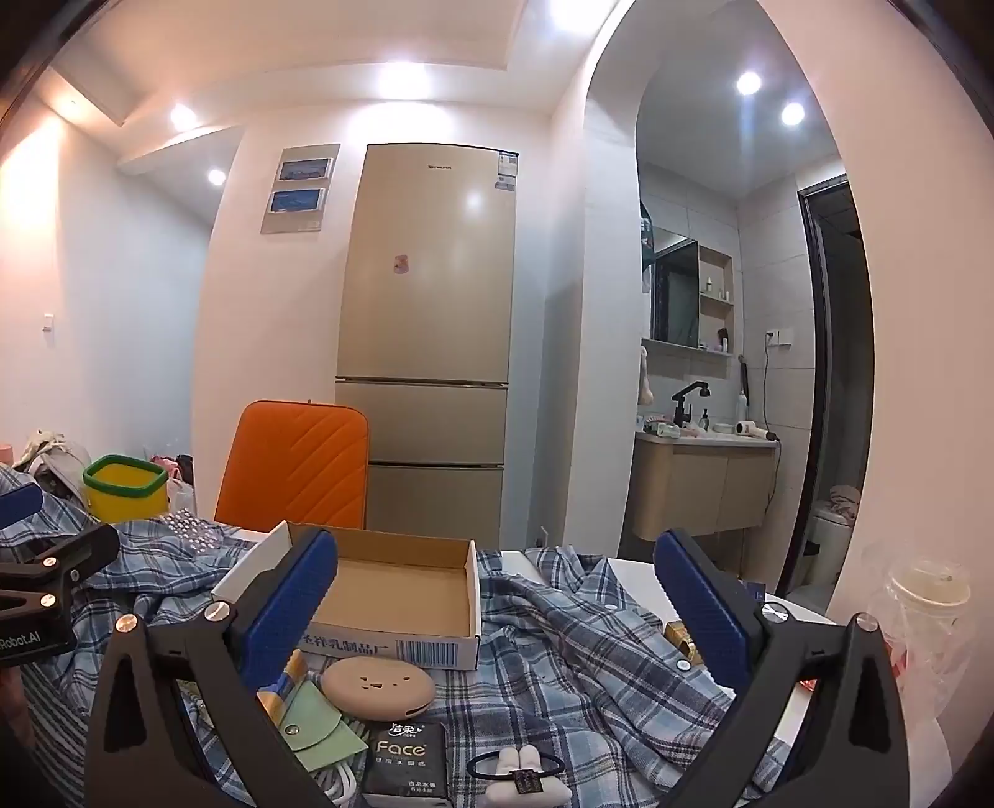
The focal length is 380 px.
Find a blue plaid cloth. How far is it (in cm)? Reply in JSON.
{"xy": [578, 674], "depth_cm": 25.1}
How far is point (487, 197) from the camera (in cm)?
107.2
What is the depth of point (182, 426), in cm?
248.9
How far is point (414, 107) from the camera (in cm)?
143.2
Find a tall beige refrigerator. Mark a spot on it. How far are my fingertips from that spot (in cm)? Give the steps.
Where the fingertips would meet: pixel (499, 524), depth: about 12.9 cm
Tall beige refrigerator: pixel (429, 270), depth: about 106.5 cm
Ahead = object depth - fingertip depth = 106.5 - 12.9 = 93.6 cm
Right of the fingertips: about -20.1 cm
Down from the fingertips: about -47.8 cm
Straight-line distance = sqrt(ahead^2 + right^2 + down^2) = sqrt(93.6^2 + (-20.1)^2 + (-47.8)^2) = 107.0 cm
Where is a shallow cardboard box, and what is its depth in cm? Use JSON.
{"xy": [402, 596], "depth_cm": 36.4}
